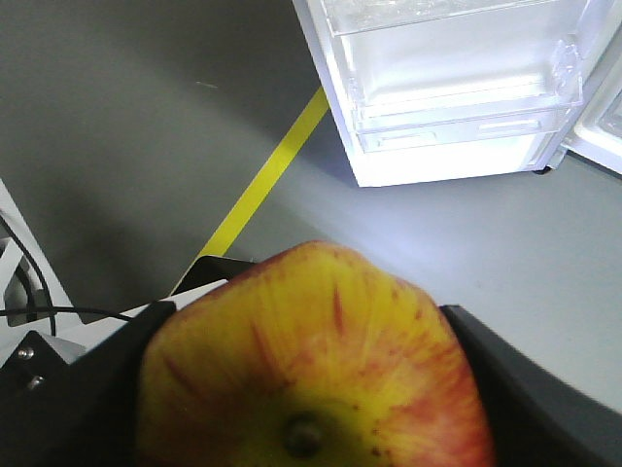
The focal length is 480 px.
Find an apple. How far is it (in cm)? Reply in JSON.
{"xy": [318, 360], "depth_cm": 8.4}
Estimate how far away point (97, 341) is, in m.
0.49
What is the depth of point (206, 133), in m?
1.25
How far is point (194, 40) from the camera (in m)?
1.36
